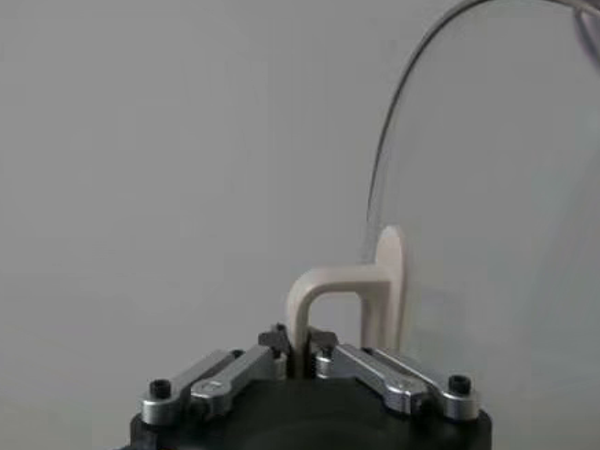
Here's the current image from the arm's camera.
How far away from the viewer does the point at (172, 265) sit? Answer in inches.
25.1

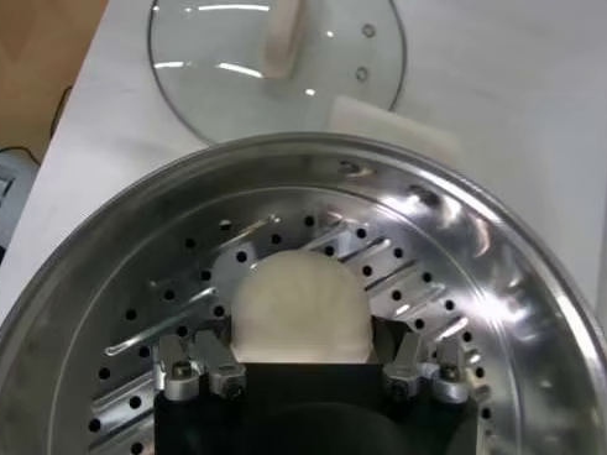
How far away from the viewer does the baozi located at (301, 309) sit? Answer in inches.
8.7

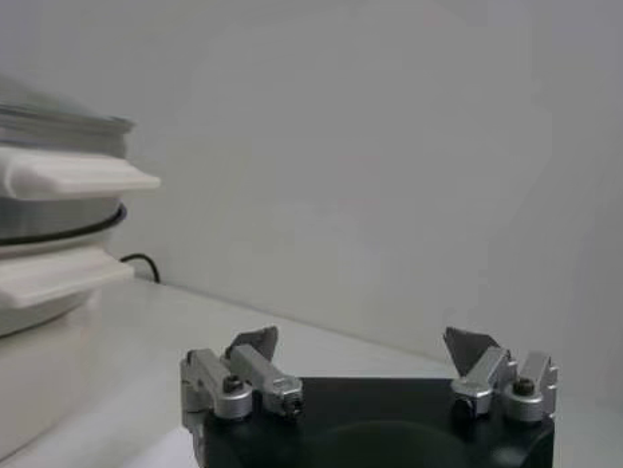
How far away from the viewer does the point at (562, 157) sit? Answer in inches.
18.3

